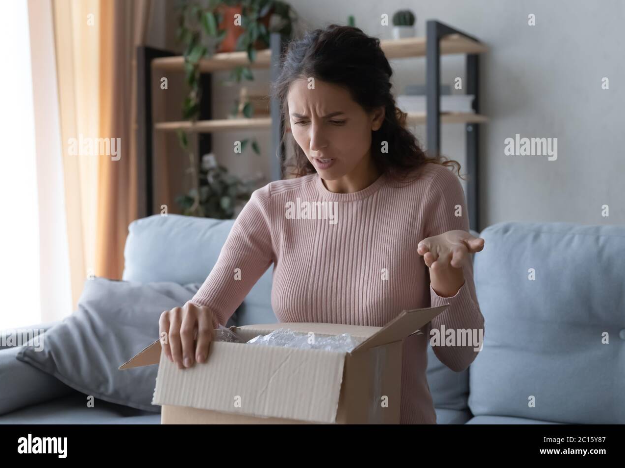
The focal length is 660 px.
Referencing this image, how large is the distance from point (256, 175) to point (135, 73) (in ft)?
2.30

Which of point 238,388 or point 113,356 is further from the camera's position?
point 113,356

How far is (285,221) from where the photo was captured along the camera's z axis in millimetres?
1248

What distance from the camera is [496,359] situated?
5.20ft

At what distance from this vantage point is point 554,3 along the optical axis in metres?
2.55

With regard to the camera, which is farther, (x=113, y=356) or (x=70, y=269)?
(x=70, y=269)

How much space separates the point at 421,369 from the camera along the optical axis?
45.6 inches

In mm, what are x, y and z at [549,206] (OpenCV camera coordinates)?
(930, -107, 2612)

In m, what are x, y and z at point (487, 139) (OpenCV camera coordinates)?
(0.71, -0.38, 2.70)

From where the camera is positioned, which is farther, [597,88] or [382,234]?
[597,88]

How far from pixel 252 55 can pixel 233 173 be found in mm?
659

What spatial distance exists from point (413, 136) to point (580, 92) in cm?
153

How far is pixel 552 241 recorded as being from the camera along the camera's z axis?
1.56 meters

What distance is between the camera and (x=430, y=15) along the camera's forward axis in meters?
2.75

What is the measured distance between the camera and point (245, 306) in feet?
6.09

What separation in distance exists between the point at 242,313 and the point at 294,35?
1527mm

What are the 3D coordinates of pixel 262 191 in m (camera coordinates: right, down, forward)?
(-0.10, -0.08, 1.31)

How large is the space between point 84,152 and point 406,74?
136 centimetres

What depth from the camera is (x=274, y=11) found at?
9.20 feet

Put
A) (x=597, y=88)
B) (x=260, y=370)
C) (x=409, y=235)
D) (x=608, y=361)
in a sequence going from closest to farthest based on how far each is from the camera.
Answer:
(x=260, y=370) → (x=409, y=235) → (x=608, y=361) → (x=597, y=88)

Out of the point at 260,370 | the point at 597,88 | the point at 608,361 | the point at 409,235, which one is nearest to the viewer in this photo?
the point at 260,370

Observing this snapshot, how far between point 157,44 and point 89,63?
627mm

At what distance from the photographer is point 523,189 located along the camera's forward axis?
2.65 metres
